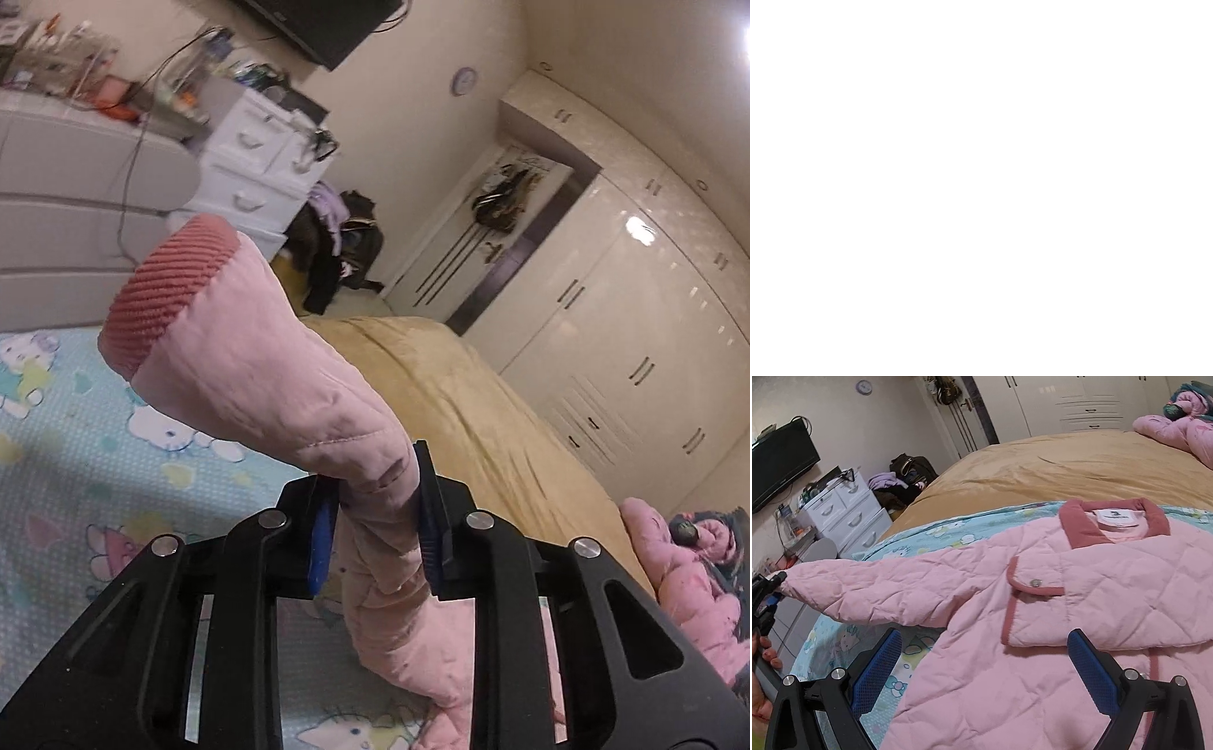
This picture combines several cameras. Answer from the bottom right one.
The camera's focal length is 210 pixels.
> Estimate the camera's range to the Hello Kitty sheet seen at (933,528).
A) 905 mm
B) 1375 mm
C) 392 mm
D) 595 mm
D) 595 mm
> how far away is the tan blanket seen at (1053,469) from the camera in this shot
A) 1403 mm
B) 689 mm
C) 983 mm
D) 2002 mm
B) 689 mm
> Compute the depth of the pink quilted jacket seen at (1103,588) in camera coordinates.
A) 203 mm
B) 444 mm
C) 972 mm
D) 92 mm
A) 203 mm
> what depth is pixel (1017,548) at
A) 207 mm
B) 359 mm
C) 119 mm
B) 359 mm
> depth of pixel (1092,540)
A) 306 mm
B) 518 mm
A) 306 mm
> Can you tell how far pixel (1042,523) is from the camera?
A) 1075 mm
B) 384 mm
C) 642 mm
D) 1798 mm
B) 384 mm
> In three-dimensional space, how far apart are pixel (1012,430) and pixel (1128,503)?
A) 4274 mm
B) 2289 mm
B) 2289 mm
